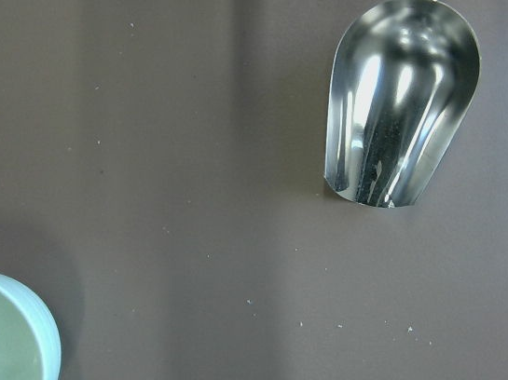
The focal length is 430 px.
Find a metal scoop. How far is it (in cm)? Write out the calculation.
Position in the image: (406, 62)
Edges: (334, 57), (477, 79)
Size in pixels = sqrt((477 - 334)**2 + (79 - 57)**2) = 145 px
Physical size ~ 9.7 cm
Distance = focal length * physical size / size in pixels = 430 * 9.7 / 145 = 28.8 cm
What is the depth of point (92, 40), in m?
0.340
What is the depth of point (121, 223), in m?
0.335
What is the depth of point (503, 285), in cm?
31.9
